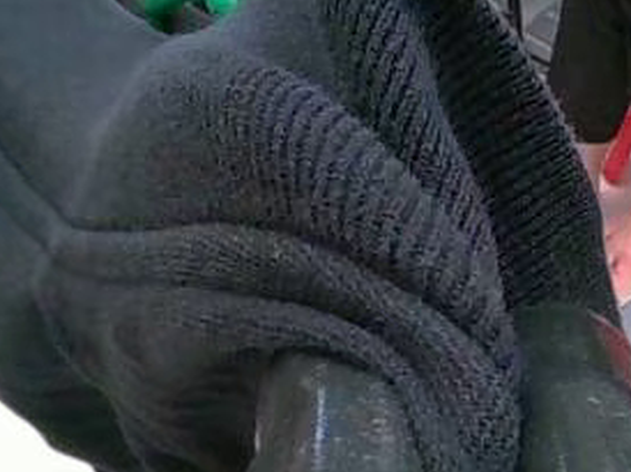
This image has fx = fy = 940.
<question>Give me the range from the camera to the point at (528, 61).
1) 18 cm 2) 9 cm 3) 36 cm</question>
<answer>2</answer>
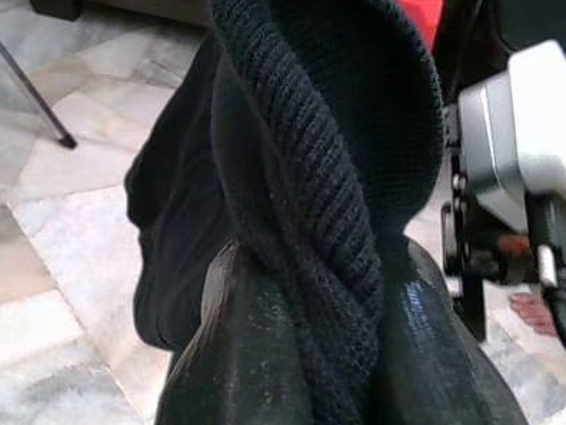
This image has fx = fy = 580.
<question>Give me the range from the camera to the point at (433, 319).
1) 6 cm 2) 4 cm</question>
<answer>1</answer>
